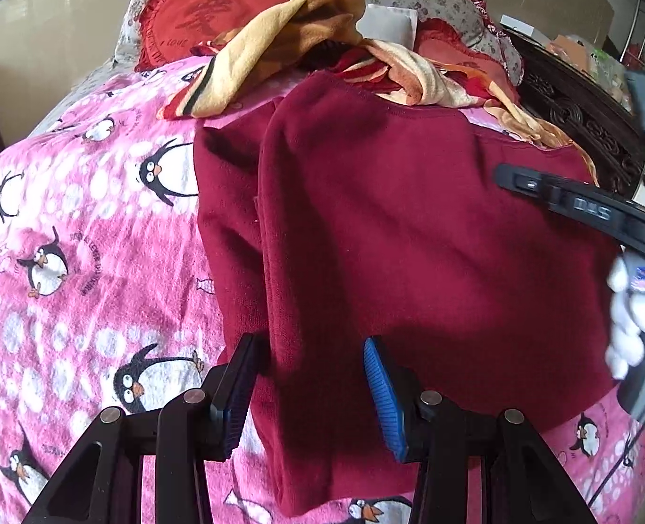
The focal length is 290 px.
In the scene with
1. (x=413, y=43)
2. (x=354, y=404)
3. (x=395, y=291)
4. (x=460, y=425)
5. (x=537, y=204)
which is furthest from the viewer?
(x=413, y=43)

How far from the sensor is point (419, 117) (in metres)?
0.182

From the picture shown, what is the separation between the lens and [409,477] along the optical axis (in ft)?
0.329

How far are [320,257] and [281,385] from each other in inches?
2.36

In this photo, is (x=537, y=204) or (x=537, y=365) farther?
(x=537, y=204)

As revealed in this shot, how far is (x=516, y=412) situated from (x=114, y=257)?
0.208 metres

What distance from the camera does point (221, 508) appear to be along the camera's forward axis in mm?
94

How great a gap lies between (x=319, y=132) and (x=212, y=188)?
0.069 meters

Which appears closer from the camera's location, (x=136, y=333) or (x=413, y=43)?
(x=136, y=333)

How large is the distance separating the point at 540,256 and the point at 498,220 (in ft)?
0.133

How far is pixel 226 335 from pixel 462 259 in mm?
130

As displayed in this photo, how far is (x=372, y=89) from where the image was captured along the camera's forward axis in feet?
0.927

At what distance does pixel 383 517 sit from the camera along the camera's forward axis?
0.101 metres

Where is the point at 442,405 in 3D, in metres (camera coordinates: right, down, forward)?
(0.035, 0.041, 0.071)

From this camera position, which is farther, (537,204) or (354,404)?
(537,204)

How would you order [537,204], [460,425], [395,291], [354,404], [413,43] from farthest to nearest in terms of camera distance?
1. [413,43]
2. [537,204]
3. [395,291]
4. [354,404]
5. [460,425]

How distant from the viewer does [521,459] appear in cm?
4.8

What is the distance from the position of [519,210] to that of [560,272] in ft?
0.174

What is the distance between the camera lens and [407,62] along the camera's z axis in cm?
25.4

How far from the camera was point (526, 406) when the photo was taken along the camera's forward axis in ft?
0.381

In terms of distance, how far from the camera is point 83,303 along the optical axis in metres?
0.124

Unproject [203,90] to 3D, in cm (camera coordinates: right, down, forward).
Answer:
(-9.1, -13.5, 18.6)

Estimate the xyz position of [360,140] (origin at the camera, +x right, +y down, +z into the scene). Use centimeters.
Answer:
(2.4, -7.6, 17.0)
